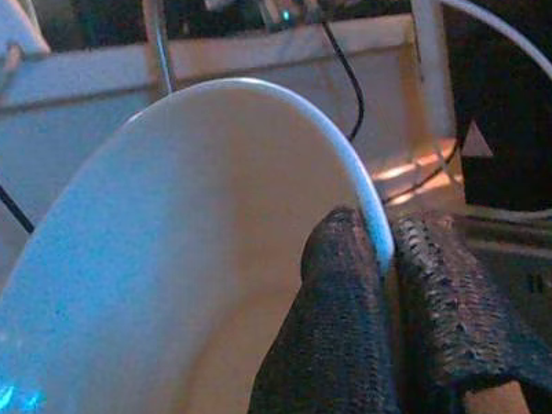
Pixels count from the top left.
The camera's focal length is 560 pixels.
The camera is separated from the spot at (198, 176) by 170 mm.
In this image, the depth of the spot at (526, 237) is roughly 531 mm.
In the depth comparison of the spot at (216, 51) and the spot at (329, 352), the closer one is the spot at (329, 352).
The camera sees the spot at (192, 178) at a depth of 172 mm.
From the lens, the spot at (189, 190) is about 175 mm away.
